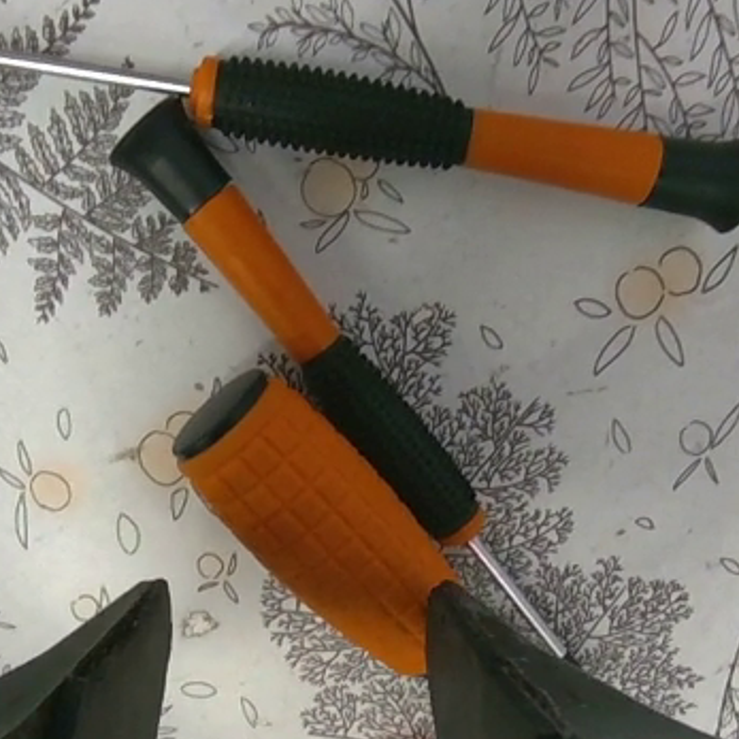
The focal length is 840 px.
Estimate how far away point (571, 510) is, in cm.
16.8
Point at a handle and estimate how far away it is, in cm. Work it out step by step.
Position in the image: (275, 471)
Endpoints: (275, 576), (376, 475)
Size in the image = √((376 - 275)² + (576 - 475)²) = 143 px
Actual size ≈ 2.5 cm
Depth = focal length × actual size / size in the image = 840 × 2.5 / 143 = 14.7 cm
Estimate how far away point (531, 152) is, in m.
0.14
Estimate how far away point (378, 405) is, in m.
0.15
